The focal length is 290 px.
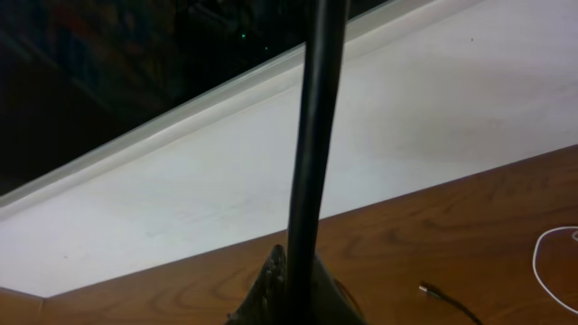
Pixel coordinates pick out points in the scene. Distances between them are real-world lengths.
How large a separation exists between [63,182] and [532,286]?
2.636ft

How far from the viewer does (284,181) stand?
0.56 meters

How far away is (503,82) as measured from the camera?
419mm

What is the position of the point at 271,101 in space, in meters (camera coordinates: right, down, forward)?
(-0.022, -0.086, 0.423)

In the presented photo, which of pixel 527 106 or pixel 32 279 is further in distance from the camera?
pixel 32 279

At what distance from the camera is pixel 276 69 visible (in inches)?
15.97

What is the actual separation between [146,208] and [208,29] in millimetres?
1445

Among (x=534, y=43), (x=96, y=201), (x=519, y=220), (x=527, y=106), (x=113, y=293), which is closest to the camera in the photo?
(x=534, y=43)

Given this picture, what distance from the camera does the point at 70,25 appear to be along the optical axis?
4.451 feet

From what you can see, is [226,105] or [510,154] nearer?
[226,105]

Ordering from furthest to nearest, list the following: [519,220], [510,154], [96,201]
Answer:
[96,201] → [510,154] → [519,220]

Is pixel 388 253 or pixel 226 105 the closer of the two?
pixel 226 105

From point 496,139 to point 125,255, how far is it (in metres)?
0.89

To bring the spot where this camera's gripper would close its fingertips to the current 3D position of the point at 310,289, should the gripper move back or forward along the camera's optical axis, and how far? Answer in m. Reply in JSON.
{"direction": "back", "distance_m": 0.030}

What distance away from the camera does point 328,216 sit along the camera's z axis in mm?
669

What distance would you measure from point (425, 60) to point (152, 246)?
2.388ft

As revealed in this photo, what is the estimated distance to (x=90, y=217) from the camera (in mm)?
624

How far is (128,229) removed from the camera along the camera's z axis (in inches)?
26.44

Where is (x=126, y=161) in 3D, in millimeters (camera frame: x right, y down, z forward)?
(-274, 0, 501)

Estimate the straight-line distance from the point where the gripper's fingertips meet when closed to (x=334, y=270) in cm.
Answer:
54.0

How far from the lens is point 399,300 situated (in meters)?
0.51

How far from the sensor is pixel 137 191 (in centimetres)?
56.6

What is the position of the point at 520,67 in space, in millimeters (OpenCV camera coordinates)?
(324, -130, 401)

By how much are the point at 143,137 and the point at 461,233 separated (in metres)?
0.58

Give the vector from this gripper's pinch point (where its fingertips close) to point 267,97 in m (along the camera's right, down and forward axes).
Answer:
(-0.026, -0.126, 0.323)

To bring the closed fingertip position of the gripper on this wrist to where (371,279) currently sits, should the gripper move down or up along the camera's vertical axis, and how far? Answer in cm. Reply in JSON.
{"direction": "down", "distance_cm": 18.8}

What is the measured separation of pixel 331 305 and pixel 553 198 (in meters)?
0.62
